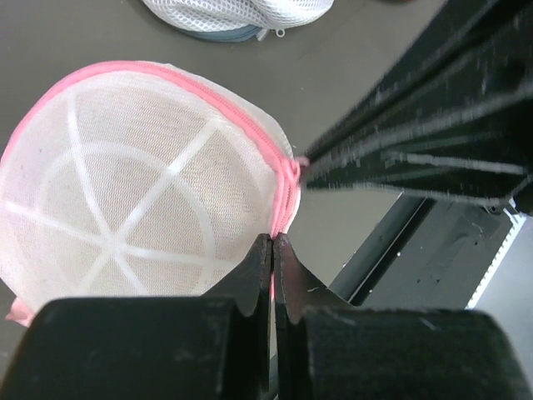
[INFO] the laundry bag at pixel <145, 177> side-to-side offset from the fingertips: 5.3 cm left
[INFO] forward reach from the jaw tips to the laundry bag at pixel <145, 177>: 1.2 cm
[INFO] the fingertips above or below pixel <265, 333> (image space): above
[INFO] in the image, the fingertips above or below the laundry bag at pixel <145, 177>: below
